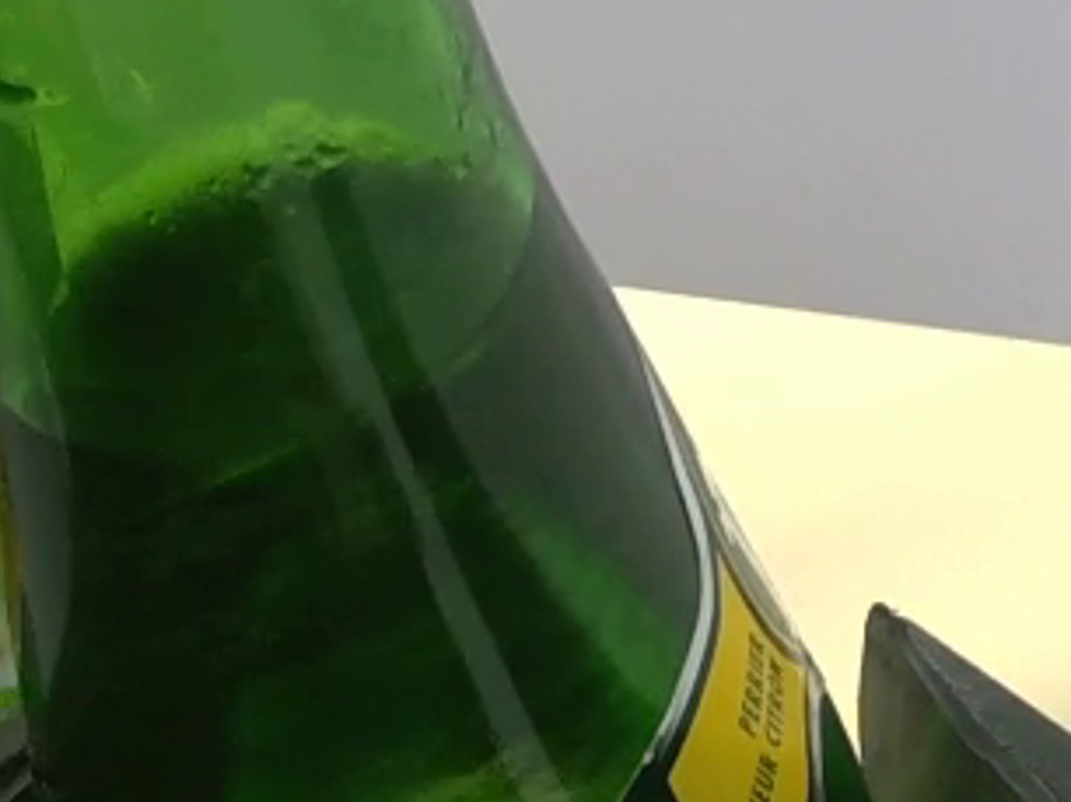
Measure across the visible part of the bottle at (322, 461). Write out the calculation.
Physical size ≈ 3.8 cm
Endpoints: (9, 564), (638, 358)
Apparent size = √((638 − 9)² + (564 − 358)²) = 662 px
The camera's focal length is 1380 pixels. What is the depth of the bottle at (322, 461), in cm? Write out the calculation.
Depth = focal length × physical size / apparent size = 1380 × 3.8 / 662 = 7.9 cm
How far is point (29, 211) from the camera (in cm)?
6.3
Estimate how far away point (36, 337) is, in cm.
6.7
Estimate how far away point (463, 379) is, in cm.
6.9
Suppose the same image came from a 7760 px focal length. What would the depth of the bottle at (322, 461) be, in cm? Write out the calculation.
Depth = focal length × physical size / apparent size = 7760 × 3.8 / 662 = 44.5 cm
